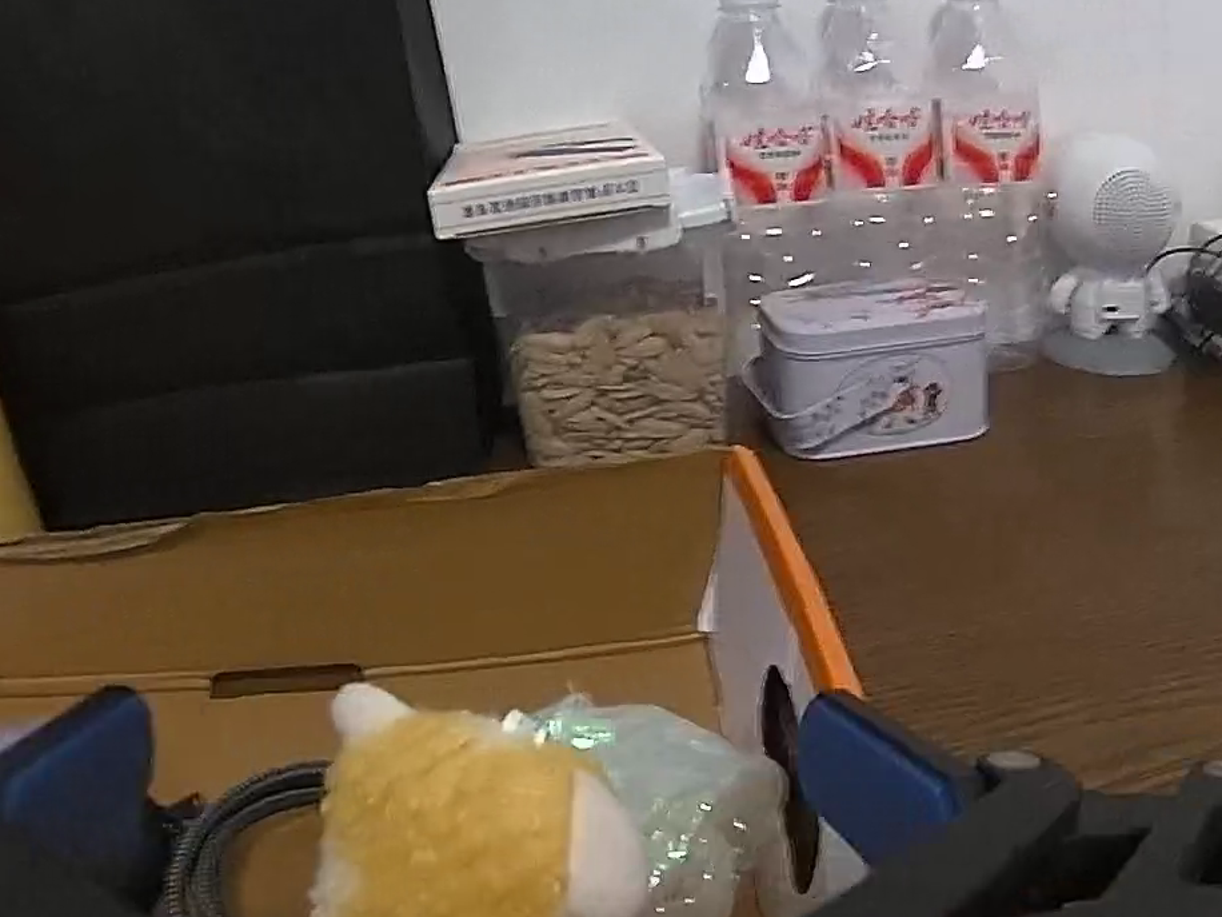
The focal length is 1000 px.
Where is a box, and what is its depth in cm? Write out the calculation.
Position in the image: (592, 170)
Opposite edges: (430, 196), (663, 159)
Span in the image = √((663 − 430)² + (196 − 159)²) = 236 px
Real span ≈ 9.6 cm
Distance = focal length × real span / span in the image = 1000 × 9.6 / 236 = 40.7 cm
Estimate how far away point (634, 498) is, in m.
0.311
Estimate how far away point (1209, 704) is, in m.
0.242
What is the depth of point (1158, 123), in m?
0.483
